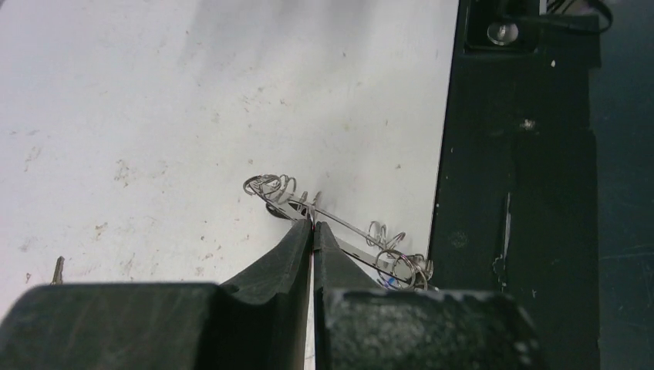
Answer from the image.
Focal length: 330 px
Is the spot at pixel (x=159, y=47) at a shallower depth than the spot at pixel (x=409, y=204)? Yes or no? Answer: no
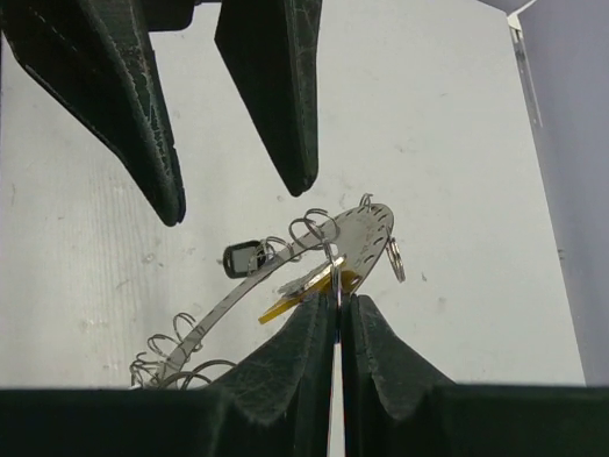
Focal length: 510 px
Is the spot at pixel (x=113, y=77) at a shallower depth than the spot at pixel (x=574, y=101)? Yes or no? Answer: yes
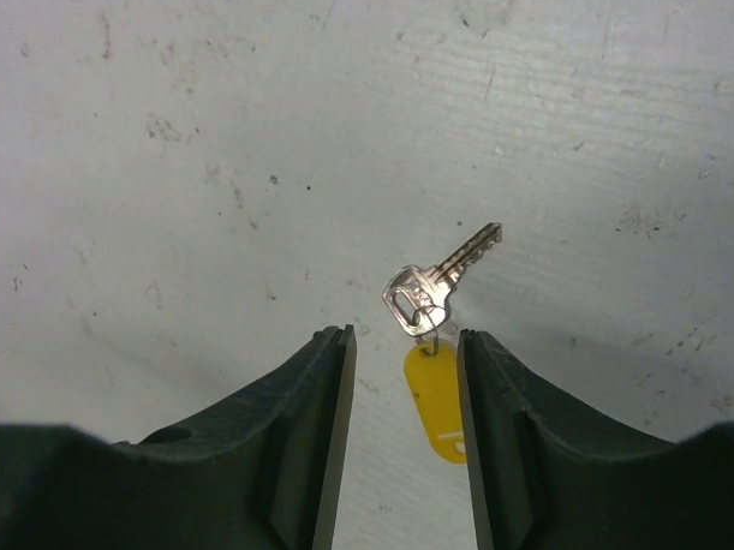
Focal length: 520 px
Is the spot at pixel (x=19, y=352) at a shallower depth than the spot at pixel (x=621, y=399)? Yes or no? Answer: no
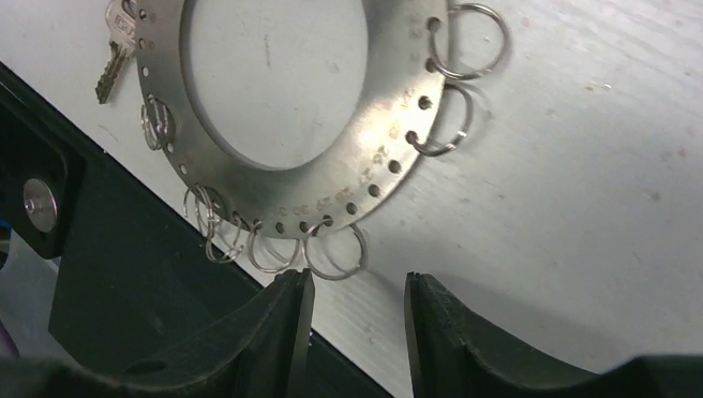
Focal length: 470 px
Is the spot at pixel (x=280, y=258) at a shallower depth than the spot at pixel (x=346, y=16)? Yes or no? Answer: no
